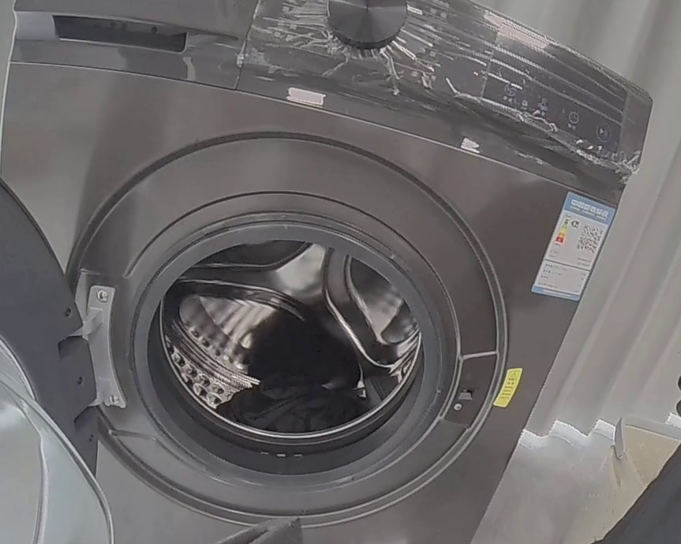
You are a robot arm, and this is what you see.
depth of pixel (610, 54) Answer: About 66.6 centimeters from the camera.
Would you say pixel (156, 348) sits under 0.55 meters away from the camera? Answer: Yes.
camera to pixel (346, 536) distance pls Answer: Close to 50.2 centimeters.
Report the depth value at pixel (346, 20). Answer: That's 28.4 centimeters.
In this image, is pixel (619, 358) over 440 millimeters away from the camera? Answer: Yes.
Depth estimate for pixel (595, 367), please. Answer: Its depth is about 98.6 centimeters.
